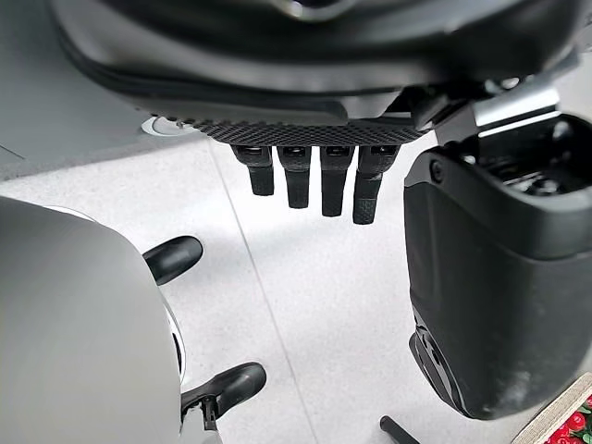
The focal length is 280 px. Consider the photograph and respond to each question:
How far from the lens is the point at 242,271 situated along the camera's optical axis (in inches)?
22.15

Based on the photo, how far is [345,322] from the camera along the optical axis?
62.8cm

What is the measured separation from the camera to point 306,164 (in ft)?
0.505

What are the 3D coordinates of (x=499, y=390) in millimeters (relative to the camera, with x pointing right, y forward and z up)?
(57, 86, -49)

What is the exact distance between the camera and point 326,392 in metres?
0.610

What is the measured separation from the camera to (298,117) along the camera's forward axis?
66mm

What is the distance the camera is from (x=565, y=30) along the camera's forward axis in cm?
4.5

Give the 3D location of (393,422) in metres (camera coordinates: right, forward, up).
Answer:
(0.177, 0.615, -0.419)

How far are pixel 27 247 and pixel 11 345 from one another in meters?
0.049

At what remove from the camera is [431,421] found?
0.687 meters

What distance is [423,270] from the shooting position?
0.291 feet

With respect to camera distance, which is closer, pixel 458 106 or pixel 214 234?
pixel 458 106

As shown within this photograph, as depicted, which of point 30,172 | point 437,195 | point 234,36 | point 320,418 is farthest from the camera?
point 320,418

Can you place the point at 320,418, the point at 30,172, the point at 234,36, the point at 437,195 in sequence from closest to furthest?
the point at 234,36 < the point at 437,195 < the point at 30,172 < the point at 320,418

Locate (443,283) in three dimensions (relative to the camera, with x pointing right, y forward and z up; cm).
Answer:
(3.9, 8.4, -1.6)

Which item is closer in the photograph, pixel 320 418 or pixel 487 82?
pixel 487 82

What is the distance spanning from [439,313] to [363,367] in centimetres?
61.6

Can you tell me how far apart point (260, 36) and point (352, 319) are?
0.639m

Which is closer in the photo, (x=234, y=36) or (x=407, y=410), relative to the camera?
(x=234, y=36)

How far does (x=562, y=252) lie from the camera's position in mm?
58

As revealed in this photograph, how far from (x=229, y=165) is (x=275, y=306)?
0.992 feet

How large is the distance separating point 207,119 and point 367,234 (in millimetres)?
604

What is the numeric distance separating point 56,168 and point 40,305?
1.558 ft
